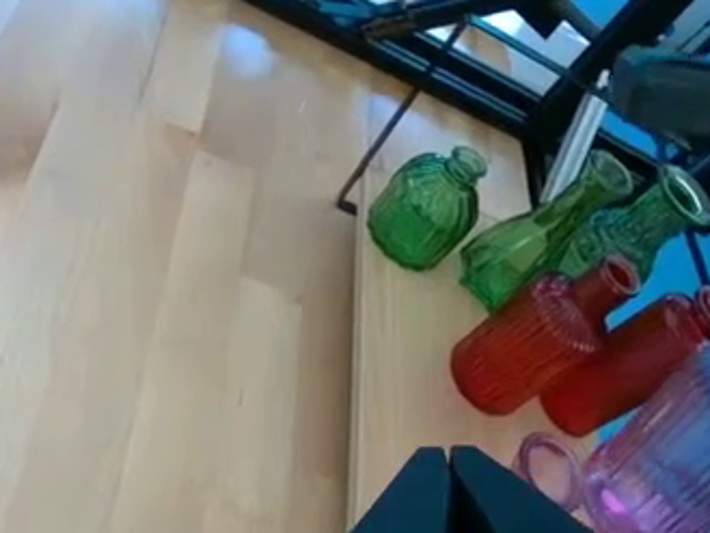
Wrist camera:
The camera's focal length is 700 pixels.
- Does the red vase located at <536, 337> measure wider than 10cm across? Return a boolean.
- false
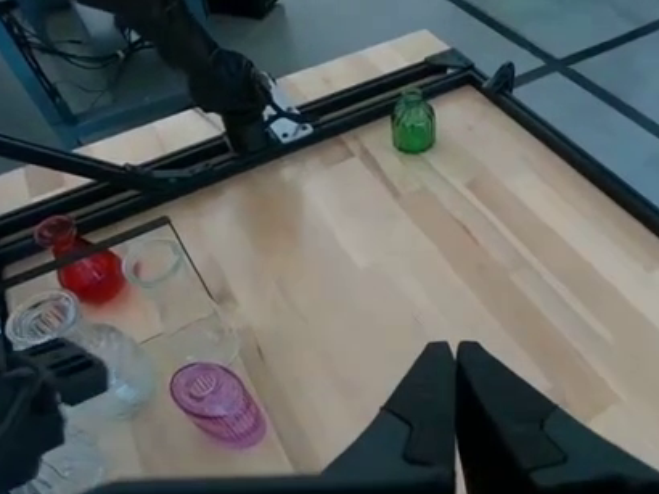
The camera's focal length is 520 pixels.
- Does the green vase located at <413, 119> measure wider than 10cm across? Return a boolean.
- false
